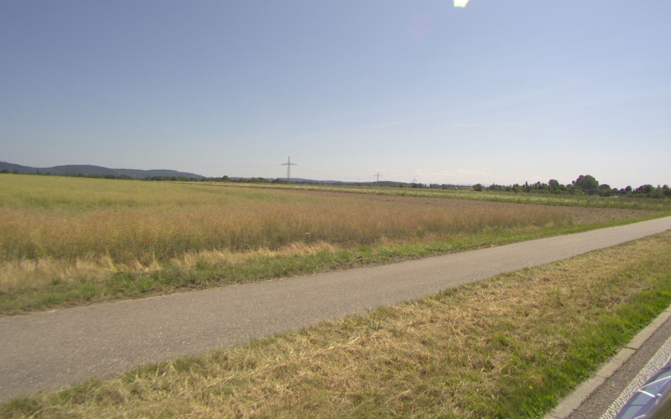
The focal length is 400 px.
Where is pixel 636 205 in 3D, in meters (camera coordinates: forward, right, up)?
(61.43, 46.41, 0.69)

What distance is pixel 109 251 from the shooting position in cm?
801

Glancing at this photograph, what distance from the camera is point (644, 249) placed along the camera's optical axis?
1230 centimetres

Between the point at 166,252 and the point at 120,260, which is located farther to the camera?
the point at 166,252

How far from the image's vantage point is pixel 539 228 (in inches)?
798

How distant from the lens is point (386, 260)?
35.0 ft

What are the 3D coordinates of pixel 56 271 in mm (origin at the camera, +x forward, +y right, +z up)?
(7167, -5055, -1080)

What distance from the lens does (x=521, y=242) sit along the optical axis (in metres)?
15.7

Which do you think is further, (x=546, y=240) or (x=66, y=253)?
(x=546, y=240)

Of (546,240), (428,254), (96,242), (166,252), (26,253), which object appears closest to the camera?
(26,253)

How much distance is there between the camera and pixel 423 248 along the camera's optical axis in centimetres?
1228

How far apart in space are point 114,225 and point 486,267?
29.7ft

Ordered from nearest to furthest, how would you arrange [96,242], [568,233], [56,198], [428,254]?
[96,242], [428,254], [56,198], [568,233]

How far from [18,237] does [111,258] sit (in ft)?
5.26

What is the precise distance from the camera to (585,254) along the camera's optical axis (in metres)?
11.7

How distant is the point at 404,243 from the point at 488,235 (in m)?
4.70

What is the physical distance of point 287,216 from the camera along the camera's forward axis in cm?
1244

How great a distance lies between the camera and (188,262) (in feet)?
28.7

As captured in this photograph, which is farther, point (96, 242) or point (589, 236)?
point (589, 236)

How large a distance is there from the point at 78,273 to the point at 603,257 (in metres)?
12.5

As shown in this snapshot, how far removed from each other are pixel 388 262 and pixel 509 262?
3.41 metres

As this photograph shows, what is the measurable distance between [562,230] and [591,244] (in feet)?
15.3

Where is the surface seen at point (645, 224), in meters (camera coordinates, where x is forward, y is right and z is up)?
(26.50, 20.53, -0.96)
